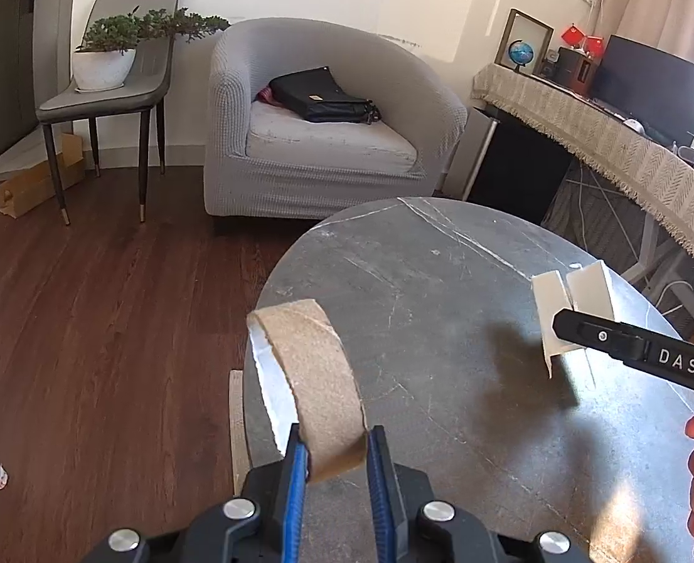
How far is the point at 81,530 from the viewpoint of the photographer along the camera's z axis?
429 mm

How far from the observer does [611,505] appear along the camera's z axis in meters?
0.15

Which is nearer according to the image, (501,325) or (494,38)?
(501,325)

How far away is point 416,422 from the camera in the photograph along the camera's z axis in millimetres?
177

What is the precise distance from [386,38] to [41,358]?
5.115 ft

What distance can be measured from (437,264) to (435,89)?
36.04 inches

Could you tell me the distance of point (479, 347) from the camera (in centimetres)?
23.1

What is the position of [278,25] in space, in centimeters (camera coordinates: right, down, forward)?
(-22.3, -90.5, 111.3)

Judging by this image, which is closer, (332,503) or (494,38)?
(332,503)

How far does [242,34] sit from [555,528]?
49.99 inches

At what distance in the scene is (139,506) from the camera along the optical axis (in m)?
0.50

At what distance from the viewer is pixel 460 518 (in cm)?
7.0

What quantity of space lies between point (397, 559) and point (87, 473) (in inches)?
28.08

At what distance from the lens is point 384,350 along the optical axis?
0.21 metres

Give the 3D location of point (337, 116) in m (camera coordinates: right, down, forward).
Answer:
(-0.024, -0.502, 1.090)

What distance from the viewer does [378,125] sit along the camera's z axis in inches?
45.81

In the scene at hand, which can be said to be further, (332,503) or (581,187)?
(581,187)
